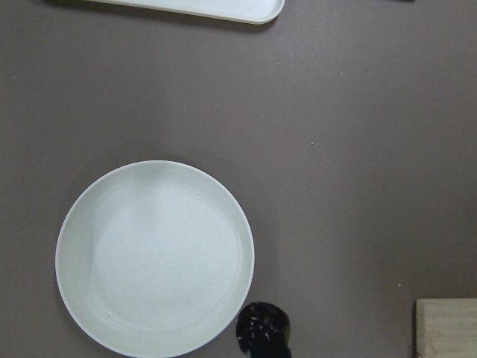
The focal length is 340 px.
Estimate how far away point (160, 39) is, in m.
0.40
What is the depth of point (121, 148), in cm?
38.5
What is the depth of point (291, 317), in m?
0.39
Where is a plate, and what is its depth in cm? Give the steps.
Position in the image: (154, 261)
Endpoints: (56, 259), (253, 259)
Size in the image = 253 - 56 = 197 px
Real size: about 19.9 cm
Distance = focal length * real size / size in the image = 340 * 19.9 / 197 = 34.3 cm
